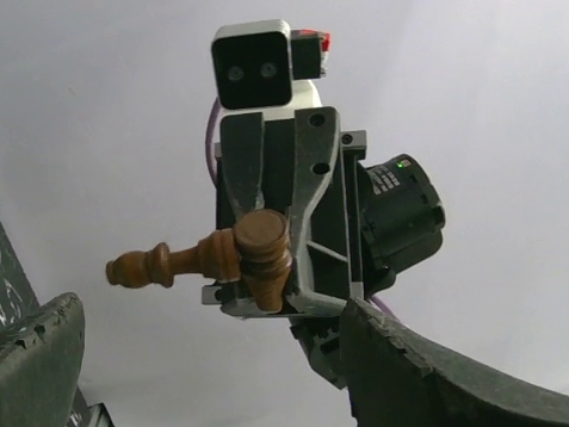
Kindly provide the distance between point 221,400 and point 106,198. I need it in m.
About 0.354 m
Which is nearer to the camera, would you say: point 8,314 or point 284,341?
Point 8,314
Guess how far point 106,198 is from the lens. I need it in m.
About 0.714 m
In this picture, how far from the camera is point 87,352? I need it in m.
About 0.730 m
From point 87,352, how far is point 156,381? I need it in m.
About 0.114 m
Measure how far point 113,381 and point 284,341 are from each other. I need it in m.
About 0.267 m
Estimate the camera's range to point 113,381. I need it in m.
About 0.745 m
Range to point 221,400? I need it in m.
About 0.780 m
